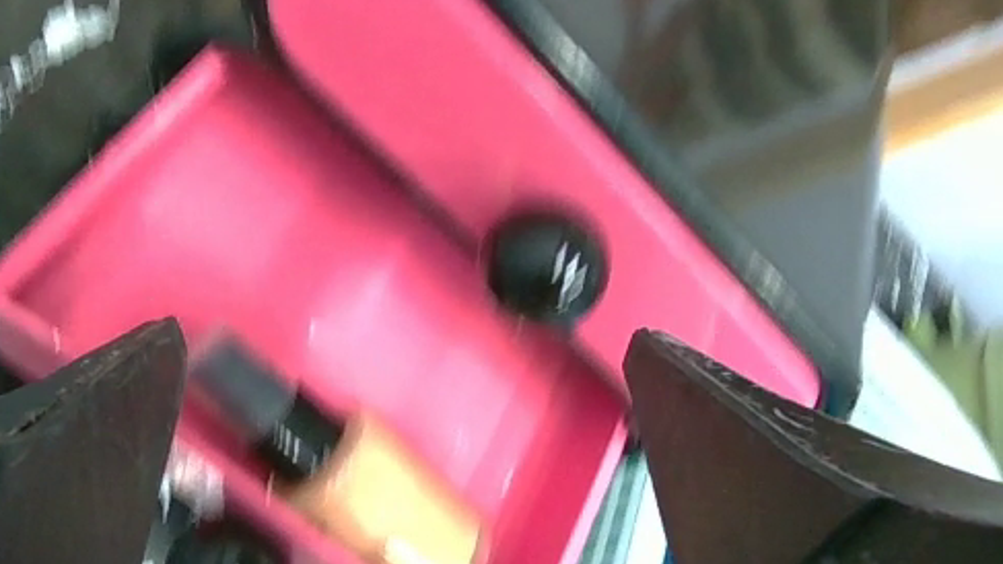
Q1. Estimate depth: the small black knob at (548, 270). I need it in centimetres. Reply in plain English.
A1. 17.8 centimeters from the camera.

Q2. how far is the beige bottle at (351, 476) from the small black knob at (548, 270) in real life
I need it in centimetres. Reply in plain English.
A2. About 7.2 centimeters, straight-line.

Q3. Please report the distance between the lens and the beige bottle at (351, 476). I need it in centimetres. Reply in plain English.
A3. I'd say 19.8 centimeters.

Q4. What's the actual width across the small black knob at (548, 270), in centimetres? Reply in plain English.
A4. It measures about 2.8 centimeters.

